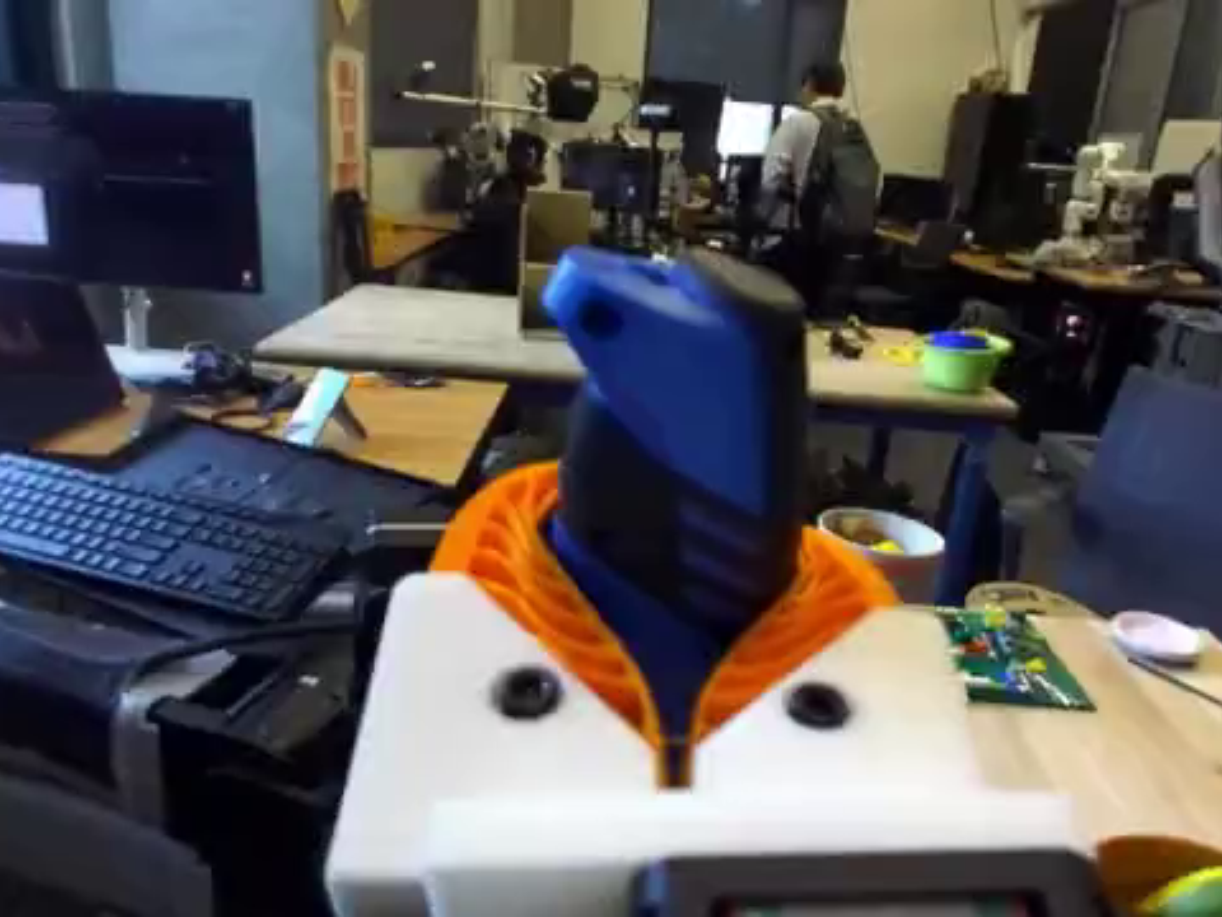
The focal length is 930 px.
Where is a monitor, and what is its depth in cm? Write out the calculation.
Pixel: (98, 187)
Edge pixels: (91, 282), (100, 93)
Size in pixels = √((100 - 91)² + (282 - 93)²) = 189 px
Actual size ≈ 30.1 cm
Depth = focal length × actual size / size in pixels = 930 × 30.1 / 189 = 148.1 cm
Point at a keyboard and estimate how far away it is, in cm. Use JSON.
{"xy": [199, 551], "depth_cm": 86.2}
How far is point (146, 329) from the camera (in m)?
1.793
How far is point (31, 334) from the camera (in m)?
1.458
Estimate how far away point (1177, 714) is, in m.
0.767
